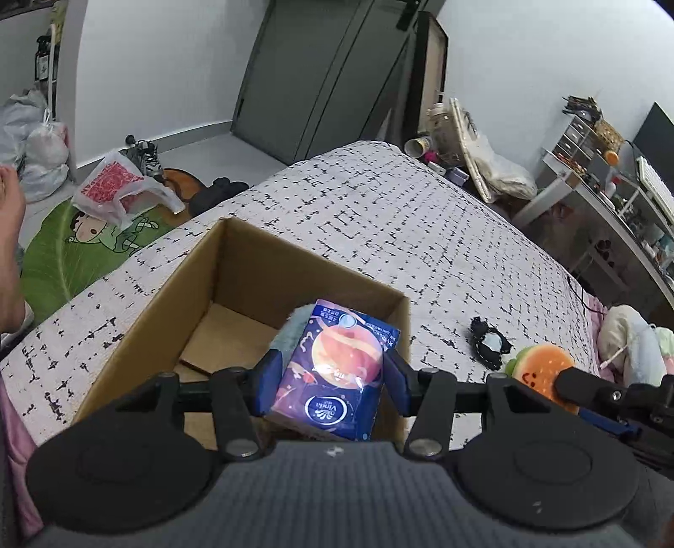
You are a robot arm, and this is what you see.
Q: Need depth of the fluffy grey-blue ball at pixel 290,329 from the camera. In m, please.
A: 0.207
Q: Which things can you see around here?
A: I can see a cardboard box, a blue and purple pack with a peach on it, a fluffy grey-blue item, a patterned sheet, a green mat, plastic bags, a grey door and a cluttered desk.
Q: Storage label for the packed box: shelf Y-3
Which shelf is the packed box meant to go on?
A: Shelf Y-3
Q: Work out whether the open cardboard box at pixel 189,270 or the spot at pixel 533,66 is the more distant one.
A: spot at pixel 533,66
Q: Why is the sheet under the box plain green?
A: The sheet isn't plain green; it's white with small black marks.
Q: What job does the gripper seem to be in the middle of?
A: Moving a pack into or out of a box
